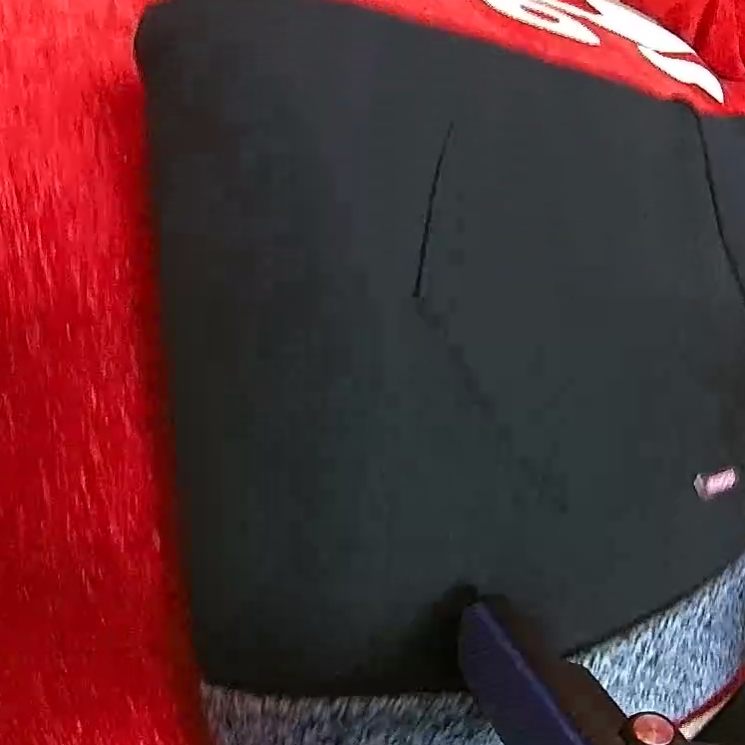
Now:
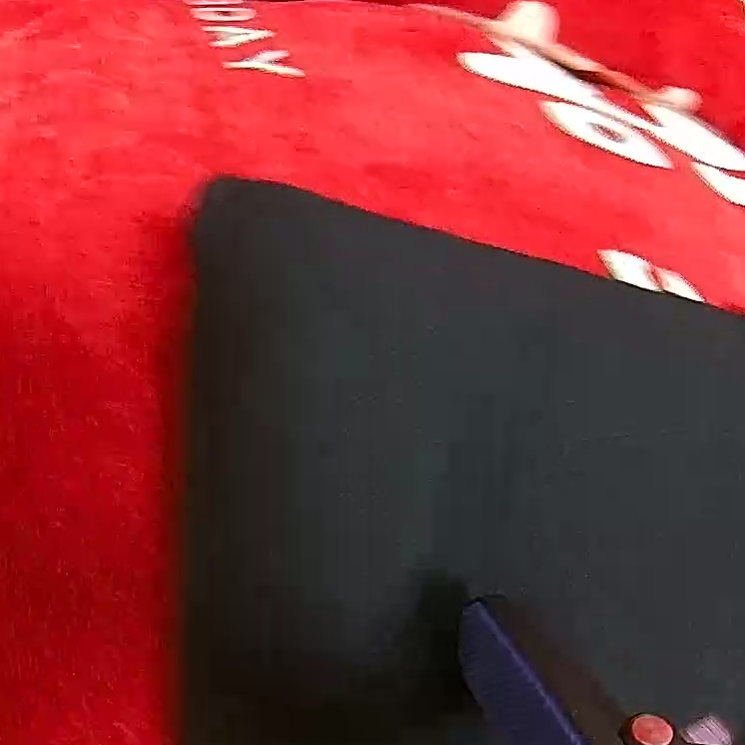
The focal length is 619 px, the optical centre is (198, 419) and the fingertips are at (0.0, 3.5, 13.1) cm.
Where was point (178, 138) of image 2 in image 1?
[119, 25]
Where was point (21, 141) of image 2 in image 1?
out of view
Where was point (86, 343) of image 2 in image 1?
[54, 217]
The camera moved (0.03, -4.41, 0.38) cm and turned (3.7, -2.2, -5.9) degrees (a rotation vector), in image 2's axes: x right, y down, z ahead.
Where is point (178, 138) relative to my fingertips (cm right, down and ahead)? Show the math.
Same point in image 1: (119, 25)
Lens distortion: too large to triangulate
Estimated depth ≈ 24.8 cm
Right of the camera ≈ -0.9 cm
Down from the camera ≈ -12.2 cm
Offset = (right, down, depth) − fingertips = (-0.9, -12.2, 24.8) − (0.0, 3.5, 13.1) = (-0.9, -15.7, 11.7) cm
Would the fingertips close on that exact spot? no
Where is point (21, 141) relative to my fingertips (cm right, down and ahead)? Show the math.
Same point in image 1: out of view, so can't triangulate
Estimated depth ≈ 24.8 cm
Right of the camera ≈ -7.9 cm
Down from the camera ≈ -12.4 cm
Offset = (right, down, depth) − fingertips = (-7.9, -12.4, 24.8) − (0.0, 3.5, 13.1) = (-7.9, -15.9, 11.7) cm
Would the fingertips close on that exact spot? no
